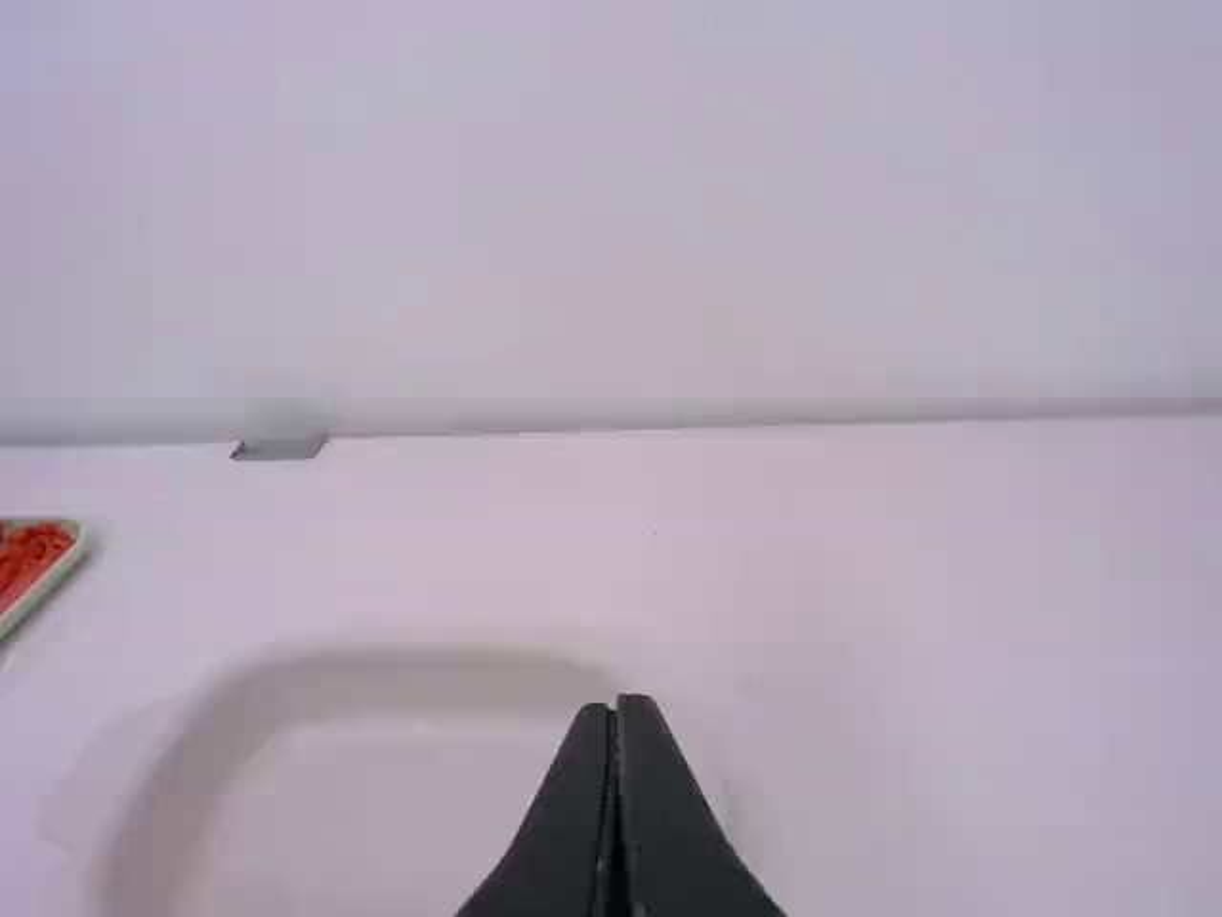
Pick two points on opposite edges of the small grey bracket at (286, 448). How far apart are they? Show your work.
True size ~ 6.7 cm
Edge pixels: (231, 452), (323, 446)
Size in pixels = sqrt((323 - 231)**2 + (452 - 446)**2) = 92 px
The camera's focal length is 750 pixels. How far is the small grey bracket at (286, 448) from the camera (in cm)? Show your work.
Distance = focal length * true size / size in pixels = 750 * 6.7 / 92 = 54.6 cm
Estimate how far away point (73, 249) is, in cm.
52.3
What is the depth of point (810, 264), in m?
0.538
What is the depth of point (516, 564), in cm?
43.9
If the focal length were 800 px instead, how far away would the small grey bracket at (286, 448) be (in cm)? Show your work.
Distance = focal length * true size / size in pixels = 800 * 6.7 / 92 = 58.3 cm
